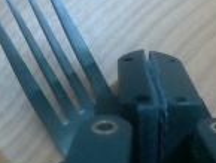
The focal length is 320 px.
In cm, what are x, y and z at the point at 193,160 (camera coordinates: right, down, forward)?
(2.2, 2.0, 8.1)

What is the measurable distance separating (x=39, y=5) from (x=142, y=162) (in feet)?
0.200

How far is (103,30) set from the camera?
112 mm

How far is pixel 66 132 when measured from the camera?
10.1cm

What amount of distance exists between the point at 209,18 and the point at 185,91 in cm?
4.8

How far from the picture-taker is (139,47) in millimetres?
113

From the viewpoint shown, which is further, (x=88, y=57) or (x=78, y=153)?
(x=88, y=57)

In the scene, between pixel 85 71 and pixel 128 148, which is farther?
pixel 85 71

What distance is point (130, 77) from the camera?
9.2 centimetres

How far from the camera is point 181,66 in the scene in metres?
0.096

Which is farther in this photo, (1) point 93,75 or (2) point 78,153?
(1) point 93,75

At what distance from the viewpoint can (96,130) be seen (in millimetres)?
77

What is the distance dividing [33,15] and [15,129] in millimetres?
37

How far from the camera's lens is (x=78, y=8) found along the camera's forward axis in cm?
11.2

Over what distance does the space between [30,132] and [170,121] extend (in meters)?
0.044

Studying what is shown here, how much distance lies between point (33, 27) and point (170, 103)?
0.175 ft

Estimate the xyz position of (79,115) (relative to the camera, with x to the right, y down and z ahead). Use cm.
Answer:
(-0.9, 1.1, 10.3)

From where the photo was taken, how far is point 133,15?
116 millimetres

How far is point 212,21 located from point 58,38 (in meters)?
0.057

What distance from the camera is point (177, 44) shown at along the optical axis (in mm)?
116

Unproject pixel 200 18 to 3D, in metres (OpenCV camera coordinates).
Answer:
(0.034, -0.023, 0.121)
